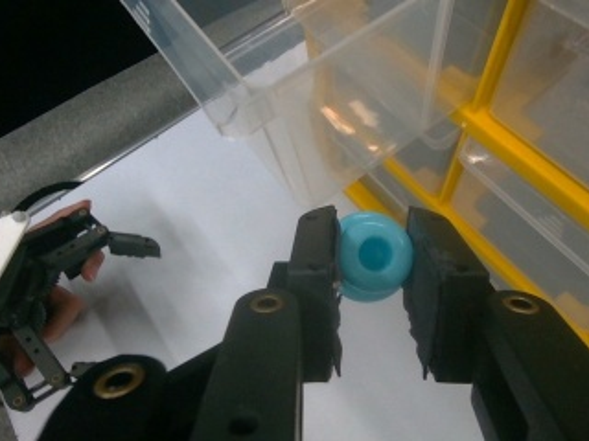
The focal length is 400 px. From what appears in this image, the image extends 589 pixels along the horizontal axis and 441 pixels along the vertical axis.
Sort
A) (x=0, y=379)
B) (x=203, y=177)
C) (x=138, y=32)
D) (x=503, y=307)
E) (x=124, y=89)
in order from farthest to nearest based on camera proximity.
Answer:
(x=124, y=89) > (x=138, y=32) > (x=203, y=177) > (x=0, y=379) > (x=503, y=307)

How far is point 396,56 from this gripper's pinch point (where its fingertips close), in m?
0.062

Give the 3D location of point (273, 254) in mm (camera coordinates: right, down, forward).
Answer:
(-20, 34, 401)

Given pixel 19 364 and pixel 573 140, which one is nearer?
pixel 573 140

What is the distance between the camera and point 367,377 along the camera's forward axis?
0.338 meters

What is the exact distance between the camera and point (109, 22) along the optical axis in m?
1.184

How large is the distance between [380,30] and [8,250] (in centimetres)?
25.9

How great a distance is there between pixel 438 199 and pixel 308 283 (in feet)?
0.699

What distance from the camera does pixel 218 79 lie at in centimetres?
11.0

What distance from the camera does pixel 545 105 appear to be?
0.490 feet

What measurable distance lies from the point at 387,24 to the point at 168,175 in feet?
1.285

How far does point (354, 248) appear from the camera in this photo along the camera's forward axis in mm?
93

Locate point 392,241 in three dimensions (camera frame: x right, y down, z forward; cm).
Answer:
(2.3, 0.5, 9.1)

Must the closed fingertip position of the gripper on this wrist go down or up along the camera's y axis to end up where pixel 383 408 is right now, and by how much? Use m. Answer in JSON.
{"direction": "down", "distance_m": 0.148}

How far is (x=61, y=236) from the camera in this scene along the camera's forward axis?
0.328 metres

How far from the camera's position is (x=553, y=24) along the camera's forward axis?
0.128 m

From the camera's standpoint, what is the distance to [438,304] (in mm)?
73

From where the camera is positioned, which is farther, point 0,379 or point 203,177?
point 203,177

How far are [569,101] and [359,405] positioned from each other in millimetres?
280

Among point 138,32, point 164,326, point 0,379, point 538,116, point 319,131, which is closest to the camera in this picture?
point 319,131

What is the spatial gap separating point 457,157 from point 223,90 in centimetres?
14.6

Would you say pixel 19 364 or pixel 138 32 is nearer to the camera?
pixel 19 364

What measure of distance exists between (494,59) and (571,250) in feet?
0.303

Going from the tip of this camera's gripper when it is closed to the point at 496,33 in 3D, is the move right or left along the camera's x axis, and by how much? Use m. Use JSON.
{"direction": "right", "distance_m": 0.058}

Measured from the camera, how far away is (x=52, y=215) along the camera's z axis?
1.118 ft

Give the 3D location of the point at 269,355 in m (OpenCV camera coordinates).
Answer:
(-0.003, 0.019, 0.058)

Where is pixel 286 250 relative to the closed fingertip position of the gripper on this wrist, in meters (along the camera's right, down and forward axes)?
(-0.026, 0.022, 0.288)
